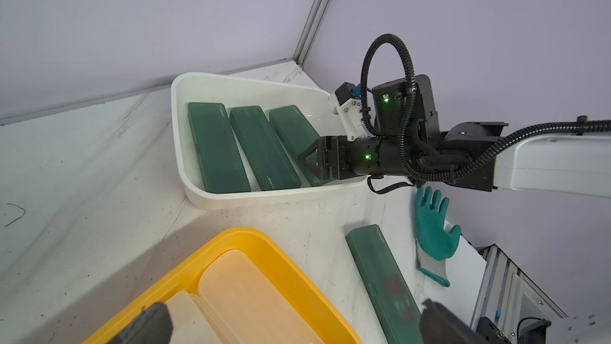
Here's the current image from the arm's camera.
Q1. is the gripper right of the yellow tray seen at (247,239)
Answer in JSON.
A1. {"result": true}

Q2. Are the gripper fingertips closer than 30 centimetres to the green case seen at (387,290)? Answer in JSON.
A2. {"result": false}

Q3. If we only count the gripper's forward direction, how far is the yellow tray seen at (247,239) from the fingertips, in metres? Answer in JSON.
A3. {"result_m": 0.208}

